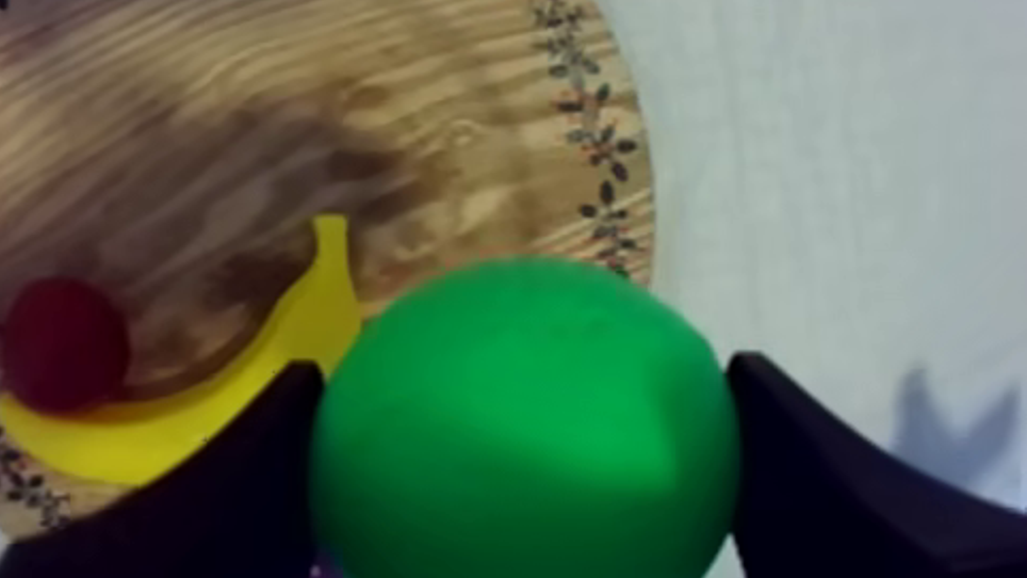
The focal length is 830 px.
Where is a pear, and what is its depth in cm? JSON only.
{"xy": [523, 438], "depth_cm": 10.8}
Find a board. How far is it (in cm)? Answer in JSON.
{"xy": [224, 105], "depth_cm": 29.8}
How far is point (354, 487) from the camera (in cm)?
11.1
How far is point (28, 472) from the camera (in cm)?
28.5
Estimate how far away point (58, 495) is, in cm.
29.1
